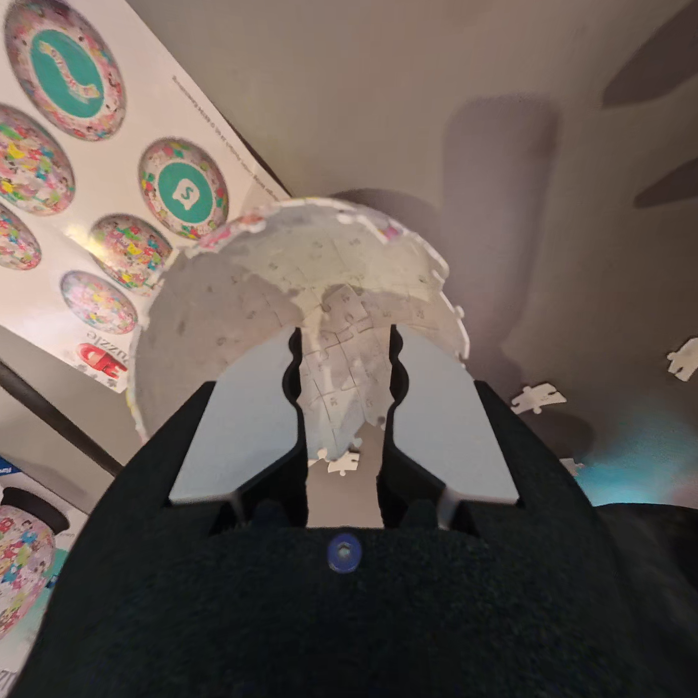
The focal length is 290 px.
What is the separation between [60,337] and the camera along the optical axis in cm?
20.5

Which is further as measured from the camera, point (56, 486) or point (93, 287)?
point (56, 486)

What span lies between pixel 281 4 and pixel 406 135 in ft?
0.220

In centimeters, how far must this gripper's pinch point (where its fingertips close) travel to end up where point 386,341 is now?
4.1

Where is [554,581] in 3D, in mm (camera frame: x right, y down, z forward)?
(34, 39, 49)

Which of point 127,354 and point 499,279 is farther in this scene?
point 127,354

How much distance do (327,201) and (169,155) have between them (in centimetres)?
10.4

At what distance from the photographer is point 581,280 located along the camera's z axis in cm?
17.4

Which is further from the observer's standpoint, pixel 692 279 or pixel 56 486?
pixel 56 486

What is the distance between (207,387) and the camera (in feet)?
0.294

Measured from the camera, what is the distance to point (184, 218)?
0.516ft

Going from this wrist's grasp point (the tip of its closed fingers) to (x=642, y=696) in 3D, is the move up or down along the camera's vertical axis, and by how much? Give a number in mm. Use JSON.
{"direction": "down", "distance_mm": 55}

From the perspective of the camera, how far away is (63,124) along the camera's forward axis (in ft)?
0.446

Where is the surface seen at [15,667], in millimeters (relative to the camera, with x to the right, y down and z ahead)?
(-309, 295, 271)

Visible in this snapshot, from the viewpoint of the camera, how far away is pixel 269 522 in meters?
0.056

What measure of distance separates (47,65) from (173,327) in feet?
0.418

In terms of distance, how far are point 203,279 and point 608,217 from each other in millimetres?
202

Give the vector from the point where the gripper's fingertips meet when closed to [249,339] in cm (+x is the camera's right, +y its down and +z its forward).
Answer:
(-5.5, 0.4, 2.3)

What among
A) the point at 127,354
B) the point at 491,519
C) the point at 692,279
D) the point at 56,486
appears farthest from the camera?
the point at 56,486

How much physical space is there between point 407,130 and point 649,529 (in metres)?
0.364

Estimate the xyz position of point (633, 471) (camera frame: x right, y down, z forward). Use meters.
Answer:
(0.272, 0.117, 0.280)

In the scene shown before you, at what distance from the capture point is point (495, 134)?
135mm

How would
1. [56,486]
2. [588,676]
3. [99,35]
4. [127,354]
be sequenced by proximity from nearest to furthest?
[588,676] → [99,35] → [127,354] → [56,486]

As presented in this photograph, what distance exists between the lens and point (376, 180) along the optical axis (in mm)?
147

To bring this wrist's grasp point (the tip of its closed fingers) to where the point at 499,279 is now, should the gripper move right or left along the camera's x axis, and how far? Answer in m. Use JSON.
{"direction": "right", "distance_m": 0.091}

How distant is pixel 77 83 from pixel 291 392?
16.6 centimetres

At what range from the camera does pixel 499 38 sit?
11.7 cm
